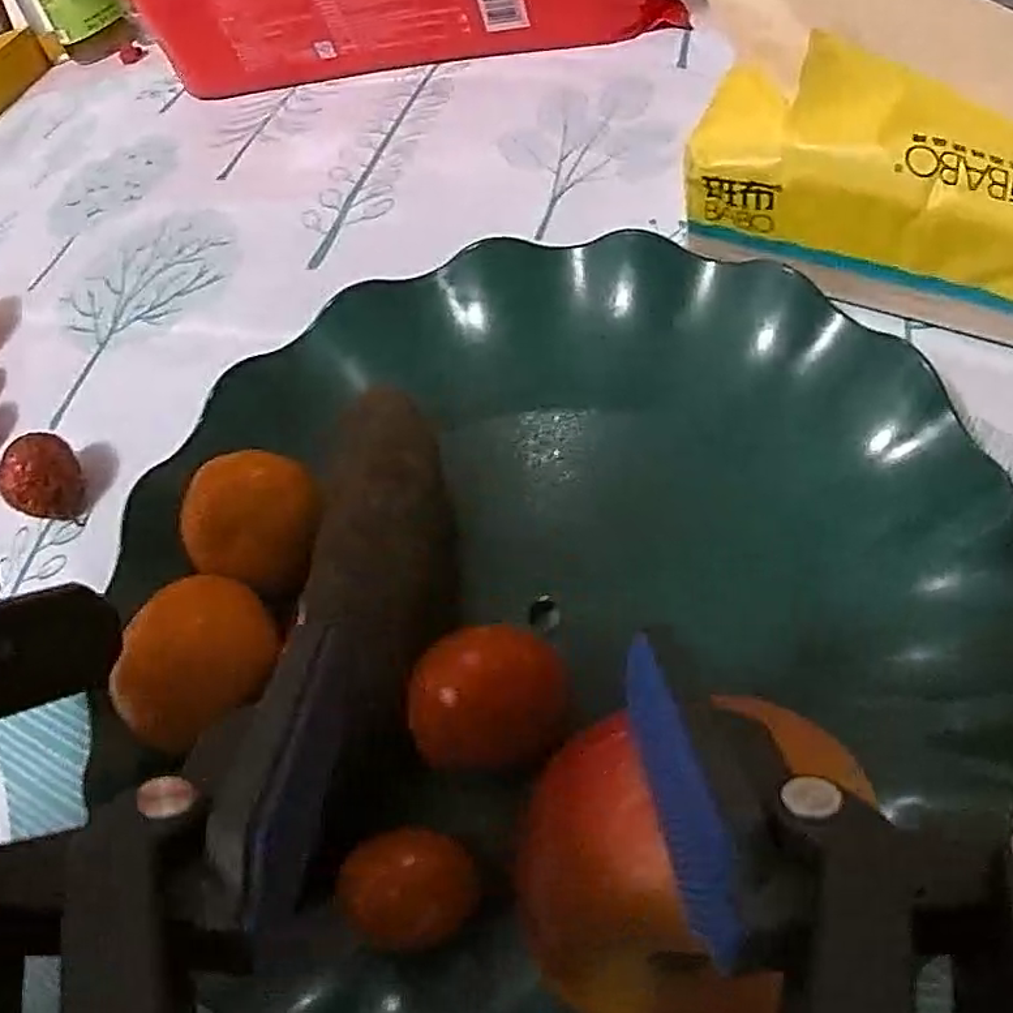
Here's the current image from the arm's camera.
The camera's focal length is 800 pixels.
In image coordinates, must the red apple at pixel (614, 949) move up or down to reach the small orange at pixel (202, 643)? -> up
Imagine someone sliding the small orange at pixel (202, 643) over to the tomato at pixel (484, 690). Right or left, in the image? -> right
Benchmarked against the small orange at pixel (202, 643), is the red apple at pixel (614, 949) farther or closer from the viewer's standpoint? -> closer
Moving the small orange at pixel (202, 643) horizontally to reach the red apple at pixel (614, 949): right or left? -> right
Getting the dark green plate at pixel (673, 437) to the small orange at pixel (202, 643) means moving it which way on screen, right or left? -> left
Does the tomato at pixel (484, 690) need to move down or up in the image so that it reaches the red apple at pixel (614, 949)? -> down
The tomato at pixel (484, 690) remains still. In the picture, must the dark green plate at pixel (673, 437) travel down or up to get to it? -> down
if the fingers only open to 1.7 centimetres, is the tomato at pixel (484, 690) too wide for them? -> yes
